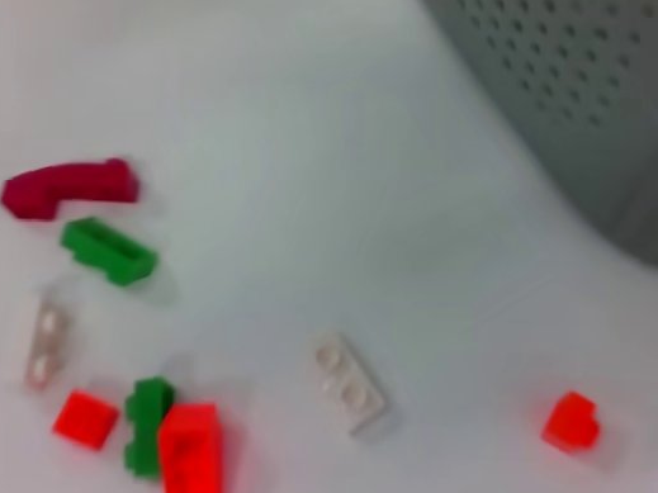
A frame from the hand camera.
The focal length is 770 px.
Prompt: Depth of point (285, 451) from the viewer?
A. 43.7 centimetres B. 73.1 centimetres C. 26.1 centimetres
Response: C

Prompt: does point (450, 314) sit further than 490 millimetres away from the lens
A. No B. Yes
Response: A

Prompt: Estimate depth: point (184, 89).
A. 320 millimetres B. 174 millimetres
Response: A

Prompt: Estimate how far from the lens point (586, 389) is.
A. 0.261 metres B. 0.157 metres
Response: A

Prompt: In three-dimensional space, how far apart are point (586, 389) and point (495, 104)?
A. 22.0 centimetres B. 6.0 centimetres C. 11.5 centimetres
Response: C

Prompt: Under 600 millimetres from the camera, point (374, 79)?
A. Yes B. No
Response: A

